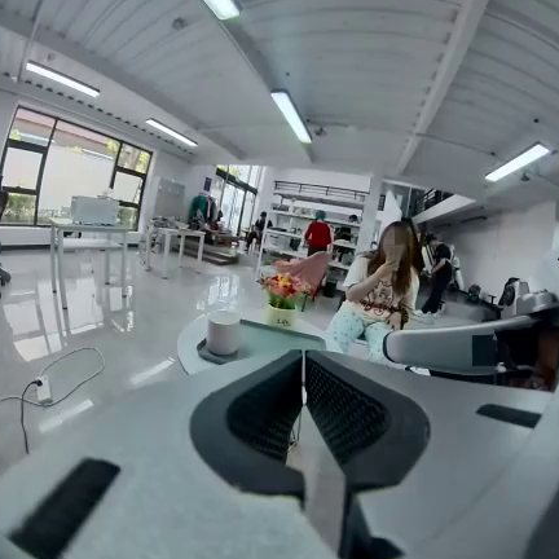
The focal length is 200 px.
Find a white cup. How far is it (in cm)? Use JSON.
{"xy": [221, 322], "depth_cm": 42.5}
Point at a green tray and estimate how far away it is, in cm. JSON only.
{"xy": [259, 339], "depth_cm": 55.7}
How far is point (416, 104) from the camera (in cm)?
181.0
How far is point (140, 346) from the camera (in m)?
1.165
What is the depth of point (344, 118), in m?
2.523
